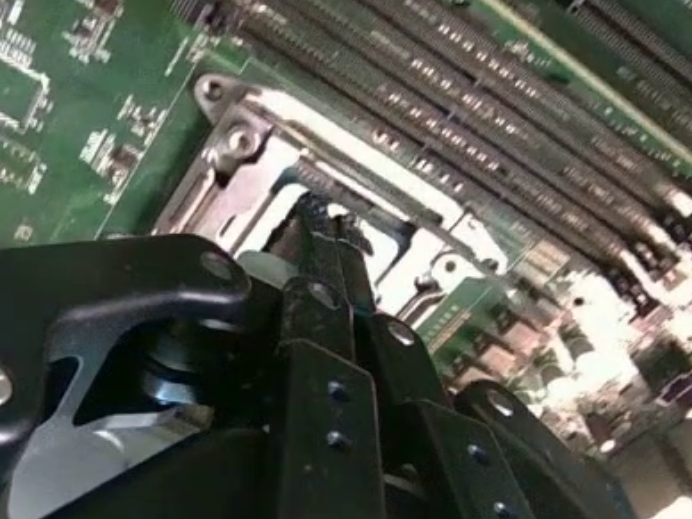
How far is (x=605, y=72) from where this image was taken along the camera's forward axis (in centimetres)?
18.8

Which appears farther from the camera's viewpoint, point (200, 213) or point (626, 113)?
point (200, 213)

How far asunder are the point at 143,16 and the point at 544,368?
16.0cm

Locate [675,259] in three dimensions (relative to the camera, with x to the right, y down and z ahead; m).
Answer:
(0.089, 0.000, 0.202)

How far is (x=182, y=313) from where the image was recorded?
0.333ft

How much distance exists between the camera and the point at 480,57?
180 millimetres

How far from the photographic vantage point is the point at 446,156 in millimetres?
193

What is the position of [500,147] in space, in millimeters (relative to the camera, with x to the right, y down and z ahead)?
(40, -29, 193)

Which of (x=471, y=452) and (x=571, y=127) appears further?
(x=571, y=127)

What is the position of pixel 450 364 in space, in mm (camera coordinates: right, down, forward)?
(33, 34, 232)

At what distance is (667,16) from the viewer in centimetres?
18.1

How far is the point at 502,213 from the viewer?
20.4cm

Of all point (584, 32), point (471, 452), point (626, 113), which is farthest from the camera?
point (584, 32)

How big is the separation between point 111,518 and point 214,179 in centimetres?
13.4

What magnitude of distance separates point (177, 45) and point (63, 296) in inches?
4.28

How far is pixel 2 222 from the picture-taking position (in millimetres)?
197

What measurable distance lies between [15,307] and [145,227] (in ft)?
0.411

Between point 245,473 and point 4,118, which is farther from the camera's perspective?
point 4,118

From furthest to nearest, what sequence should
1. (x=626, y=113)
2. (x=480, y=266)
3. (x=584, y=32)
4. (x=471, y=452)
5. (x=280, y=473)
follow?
(x=480, y=266) > (x=584, y=32) > (x=626, y=113) > (x=471, y=452) > (x=280, y=473)

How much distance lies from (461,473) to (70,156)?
145 millimetres

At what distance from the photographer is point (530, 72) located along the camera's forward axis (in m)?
0.181

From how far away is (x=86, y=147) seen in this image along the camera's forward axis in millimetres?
187

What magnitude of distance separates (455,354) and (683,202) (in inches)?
3.06
